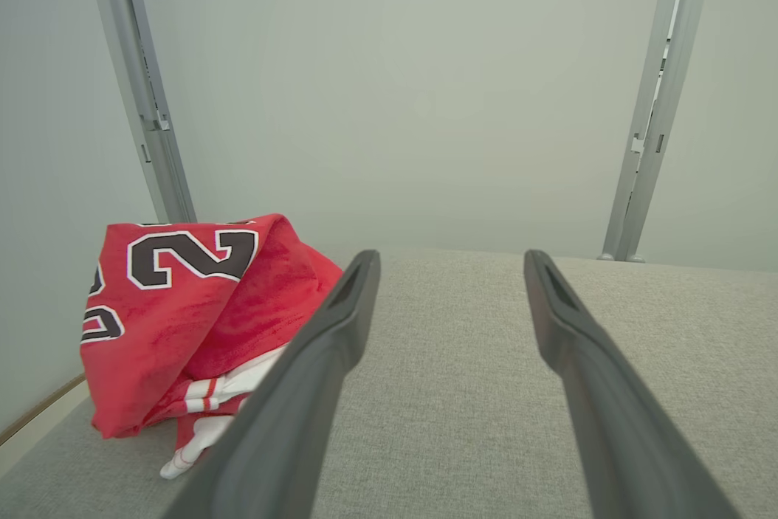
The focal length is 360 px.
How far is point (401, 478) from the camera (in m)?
0.219
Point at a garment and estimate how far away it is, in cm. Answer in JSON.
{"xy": [208, 291], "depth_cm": 22.7}
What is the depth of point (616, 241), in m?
0.779
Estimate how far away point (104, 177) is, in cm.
58.5
